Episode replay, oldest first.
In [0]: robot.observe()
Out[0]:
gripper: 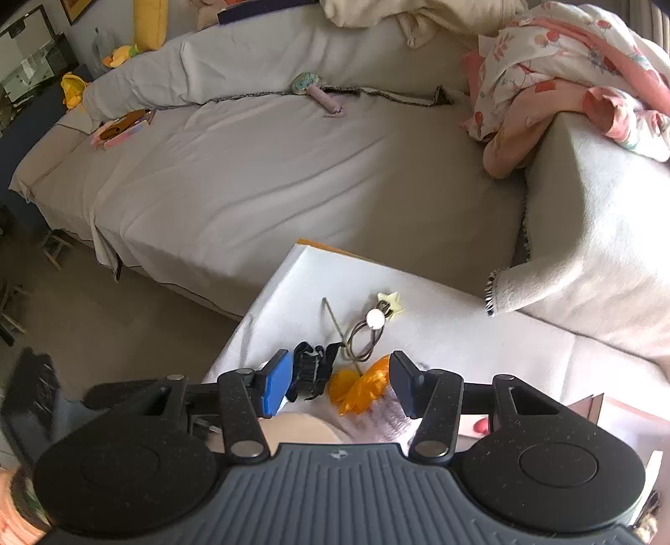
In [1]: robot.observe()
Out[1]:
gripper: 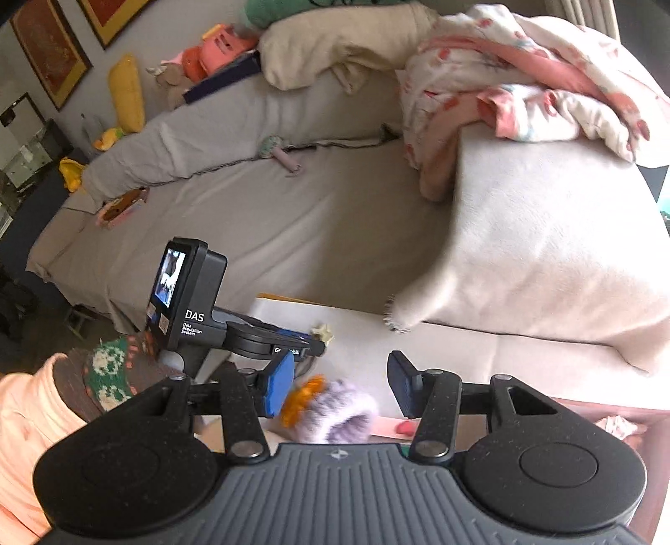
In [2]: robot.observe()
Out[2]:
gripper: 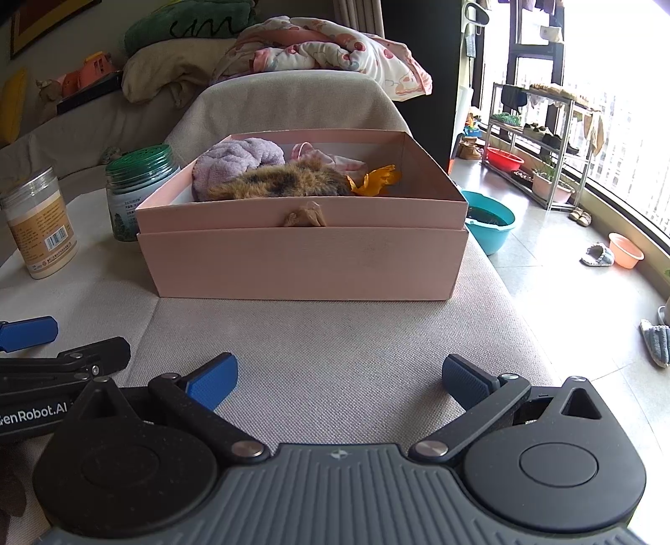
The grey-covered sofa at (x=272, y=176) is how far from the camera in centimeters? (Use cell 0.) 57.6
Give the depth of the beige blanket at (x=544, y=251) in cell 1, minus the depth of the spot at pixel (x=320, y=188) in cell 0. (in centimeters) -31.7
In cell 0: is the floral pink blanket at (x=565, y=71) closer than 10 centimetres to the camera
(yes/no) no
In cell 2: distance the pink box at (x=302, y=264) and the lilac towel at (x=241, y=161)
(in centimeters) 10.8
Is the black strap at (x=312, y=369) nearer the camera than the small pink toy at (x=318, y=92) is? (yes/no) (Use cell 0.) yes
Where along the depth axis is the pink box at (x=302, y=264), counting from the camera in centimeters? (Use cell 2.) 17.6
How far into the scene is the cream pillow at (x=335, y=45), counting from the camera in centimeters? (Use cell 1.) 56.9
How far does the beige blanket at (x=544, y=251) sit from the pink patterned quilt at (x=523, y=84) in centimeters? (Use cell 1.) 24.1
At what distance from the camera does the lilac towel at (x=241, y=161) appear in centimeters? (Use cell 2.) 22.0
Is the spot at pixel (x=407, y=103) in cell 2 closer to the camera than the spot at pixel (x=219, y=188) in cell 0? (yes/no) no
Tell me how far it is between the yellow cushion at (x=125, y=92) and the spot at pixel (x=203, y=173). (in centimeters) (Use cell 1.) 66.8
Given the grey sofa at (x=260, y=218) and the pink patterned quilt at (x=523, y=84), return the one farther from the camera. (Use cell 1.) grey sofa
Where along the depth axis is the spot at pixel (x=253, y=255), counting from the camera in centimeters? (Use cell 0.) 50.5
